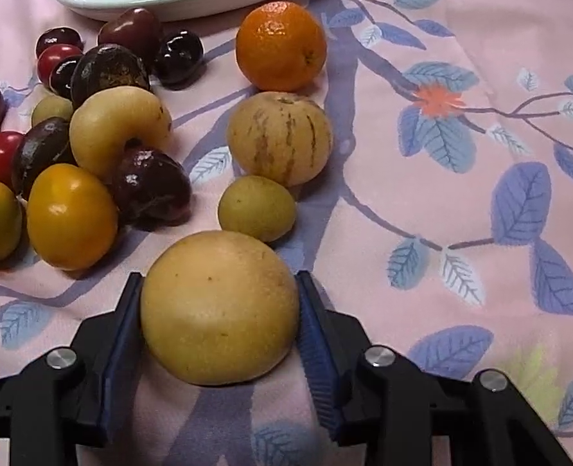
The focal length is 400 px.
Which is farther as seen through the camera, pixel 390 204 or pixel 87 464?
pixel 390 204

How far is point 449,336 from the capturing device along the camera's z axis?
0.390 feet

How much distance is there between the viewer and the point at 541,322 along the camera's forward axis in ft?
0.387

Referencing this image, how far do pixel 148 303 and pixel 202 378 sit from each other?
0.025 m

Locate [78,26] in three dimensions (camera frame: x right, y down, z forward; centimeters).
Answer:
(-16.0, -16.0, 24.6)

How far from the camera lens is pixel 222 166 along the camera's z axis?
0.172m

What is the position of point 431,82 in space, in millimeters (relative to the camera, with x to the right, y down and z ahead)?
(80, -76, 189)

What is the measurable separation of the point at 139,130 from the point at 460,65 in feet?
0.573

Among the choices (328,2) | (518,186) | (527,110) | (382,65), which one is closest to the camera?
(518,186)

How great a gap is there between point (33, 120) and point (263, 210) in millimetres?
136

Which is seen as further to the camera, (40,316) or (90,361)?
(40,316)

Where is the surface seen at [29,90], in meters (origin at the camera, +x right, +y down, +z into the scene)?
(-0.169, -0.092, 0.209)

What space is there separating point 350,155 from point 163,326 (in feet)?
0.364

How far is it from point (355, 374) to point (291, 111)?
0.096 meters

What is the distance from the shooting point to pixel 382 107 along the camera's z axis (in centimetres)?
18.2

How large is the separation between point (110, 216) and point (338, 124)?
10.9cm

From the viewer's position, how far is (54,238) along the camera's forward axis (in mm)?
124

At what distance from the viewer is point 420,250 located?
142 millimetres

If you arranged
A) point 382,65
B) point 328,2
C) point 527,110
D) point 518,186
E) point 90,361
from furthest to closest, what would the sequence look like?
1. point 328,2
2. point 382,65
3. point 527,110
4. point 518,186
5. point 90,361

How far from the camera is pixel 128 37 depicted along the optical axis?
0.613 feet

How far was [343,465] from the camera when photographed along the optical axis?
0.092 meters

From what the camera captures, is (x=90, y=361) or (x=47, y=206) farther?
(x=47, y=206)

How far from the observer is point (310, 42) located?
169 mm
